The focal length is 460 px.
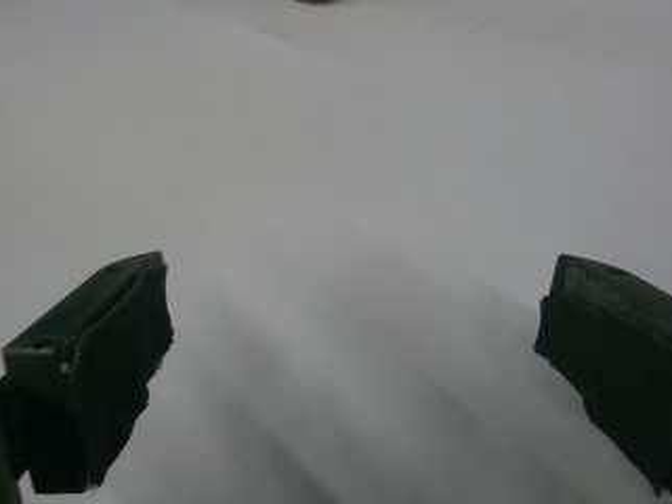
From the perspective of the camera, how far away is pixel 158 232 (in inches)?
6.91

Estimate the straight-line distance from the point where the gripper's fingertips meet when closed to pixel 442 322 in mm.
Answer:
43

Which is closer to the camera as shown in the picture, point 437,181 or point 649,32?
point 437,181

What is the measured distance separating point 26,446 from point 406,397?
9.1 cm

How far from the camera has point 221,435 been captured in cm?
12.2

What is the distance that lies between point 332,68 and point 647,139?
0.147 metres

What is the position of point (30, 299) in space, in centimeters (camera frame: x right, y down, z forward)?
(-11.1, 1.7, 15.9)

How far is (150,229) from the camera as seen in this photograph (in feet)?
0.579

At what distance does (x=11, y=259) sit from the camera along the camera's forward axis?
17.2 cm

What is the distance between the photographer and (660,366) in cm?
6.9

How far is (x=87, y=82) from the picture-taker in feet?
0.861

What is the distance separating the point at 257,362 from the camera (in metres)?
0.136

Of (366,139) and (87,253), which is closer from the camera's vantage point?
(87,253)

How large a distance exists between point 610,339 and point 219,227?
0.133m

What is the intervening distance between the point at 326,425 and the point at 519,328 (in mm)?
62

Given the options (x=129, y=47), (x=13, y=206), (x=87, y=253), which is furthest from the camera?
(x=129, y=47)

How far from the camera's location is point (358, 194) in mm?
179

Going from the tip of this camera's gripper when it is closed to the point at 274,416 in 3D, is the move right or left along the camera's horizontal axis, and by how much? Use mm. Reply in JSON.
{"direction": "left", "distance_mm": 19}

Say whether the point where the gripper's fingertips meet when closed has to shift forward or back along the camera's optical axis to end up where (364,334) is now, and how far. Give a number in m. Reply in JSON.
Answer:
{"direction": "forward", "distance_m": 0.026}

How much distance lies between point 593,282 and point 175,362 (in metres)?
0.113

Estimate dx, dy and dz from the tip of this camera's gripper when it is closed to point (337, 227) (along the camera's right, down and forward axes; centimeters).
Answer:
(-0.2, -1.5, 5.6)

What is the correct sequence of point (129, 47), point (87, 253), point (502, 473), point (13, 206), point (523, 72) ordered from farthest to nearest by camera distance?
point (129, 47) → point (523, 72) → point (13, 206) → point (87, 253) → point (502, 473)

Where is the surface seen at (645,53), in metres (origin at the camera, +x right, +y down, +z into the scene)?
(0.146, -0.094, 0.224)

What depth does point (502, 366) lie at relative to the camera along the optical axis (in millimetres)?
129

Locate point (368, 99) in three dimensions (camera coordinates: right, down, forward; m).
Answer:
(0.015, -0.074, 0.222)

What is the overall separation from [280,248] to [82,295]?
95 mm

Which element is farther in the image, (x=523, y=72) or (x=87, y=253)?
(x=523, y=72)
